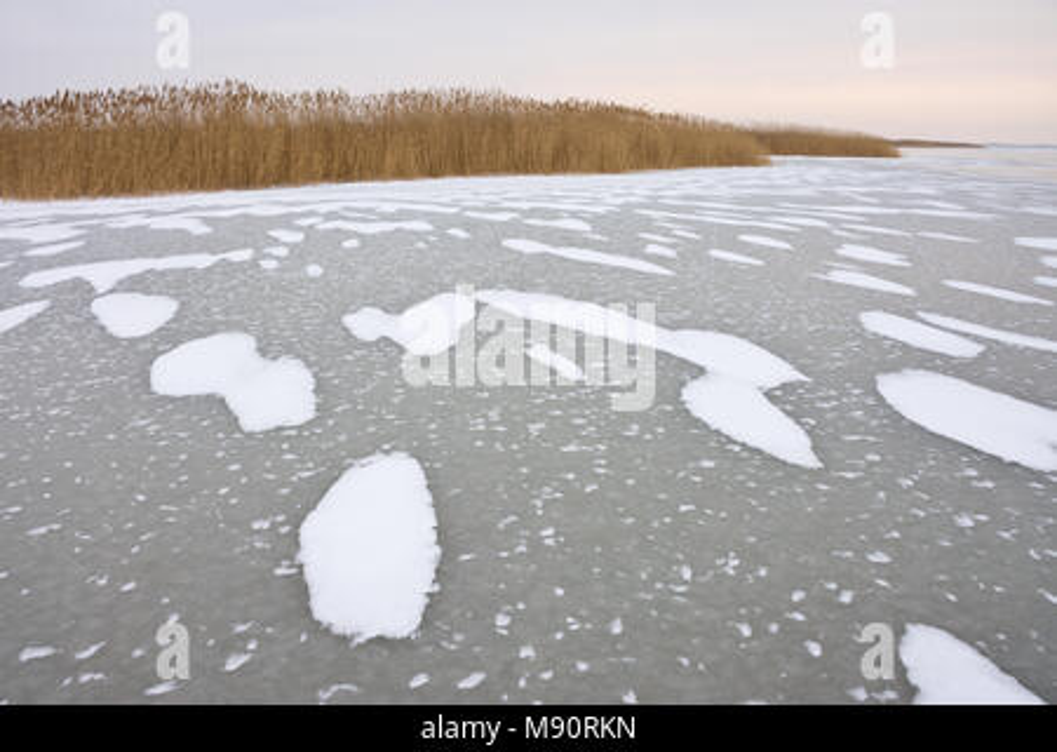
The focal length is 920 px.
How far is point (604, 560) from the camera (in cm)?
302.7
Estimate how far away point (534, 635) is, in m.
2.777
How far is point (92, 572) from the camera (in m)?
2.994
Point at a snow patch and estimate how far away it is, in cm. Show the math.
Location: (372, 551)
Opposite edges: (358, 642), (388, 454)
Size in the image = sqrt((388 - 358)^2 + (642 - 454)^2) = 190 px
Physical size: about 64.0 cm
Distance = focal length * physical size / size in the image = 920 * 64.0 / 190 = 309.9 cm
